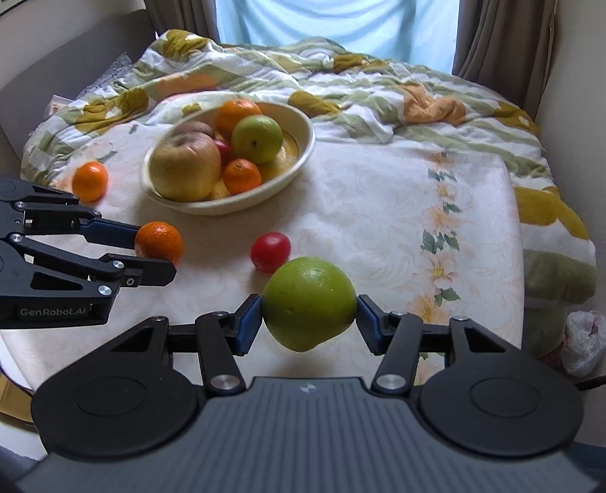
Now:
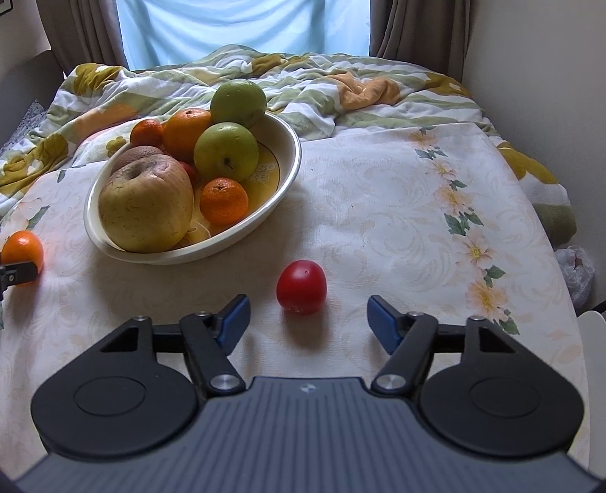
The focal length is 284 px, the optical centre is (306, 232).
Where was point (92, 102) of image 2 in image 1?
[178, 66]
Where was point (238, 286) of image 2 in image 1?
[231, 241]
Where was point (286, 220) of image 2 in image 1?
[285, 203]
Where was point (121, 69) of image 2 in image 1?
[209, 42]
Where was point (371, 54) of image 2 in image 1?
[453, 72]
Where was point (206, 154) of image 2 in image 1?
[240, 137]
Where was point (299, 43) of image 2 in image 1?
[385, 47]
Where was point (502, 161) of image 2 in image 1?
[509, 196]
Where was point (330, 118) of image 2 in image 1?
[390, 126]
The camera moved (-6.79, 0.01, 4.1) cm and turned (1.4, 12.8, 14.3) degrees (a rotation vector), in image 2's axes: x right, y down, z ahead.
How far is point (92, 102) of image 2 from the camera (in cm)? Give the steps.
In image 1: (178, 66)
Lens distortion: too large to triangulate
Depth by eye ≈ 71.8 cm
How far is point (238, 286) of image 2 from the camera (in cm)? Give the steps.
In image 1: (231, 241)
Lens distortion: small
Without the rotation = (231, 241) rotated by (-1.4, -12.8, -14.3) degrees = (164, 277)
Shift in x = 164 - 238 = -74 px
Pixels from centre = 164 - 306 = -142 px
Depth = (focal length × move right - pixels from centre × move ahead) / shift = (284 × (-6.79) - (-142) × 4.1) / (-74) = (-1928.36 - (-582.2)) / (-74) = -1346.16 / (-74) = 18.2 cm
